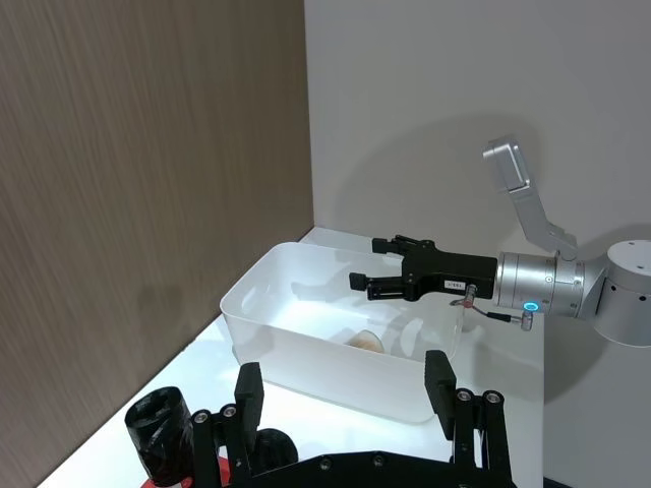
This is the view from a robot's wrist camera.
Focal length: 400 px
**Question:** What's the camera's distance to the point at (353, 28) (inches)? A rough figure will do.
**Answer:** The camera is 28 in from the point at (353, 28).

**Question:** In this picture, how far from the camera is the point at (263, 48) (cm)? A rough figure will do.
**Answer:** It's 66 cm away.

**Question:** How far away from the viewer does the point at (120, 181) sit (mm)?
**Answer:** Around 463 mm.

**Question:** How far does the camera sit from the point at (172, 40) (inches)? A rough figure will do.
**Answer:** Somewhere near 19 in.

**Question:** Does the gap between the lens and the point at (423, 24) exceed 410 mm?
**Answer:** Yes

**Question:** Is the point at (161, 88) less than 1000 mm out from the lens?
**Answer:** Yes

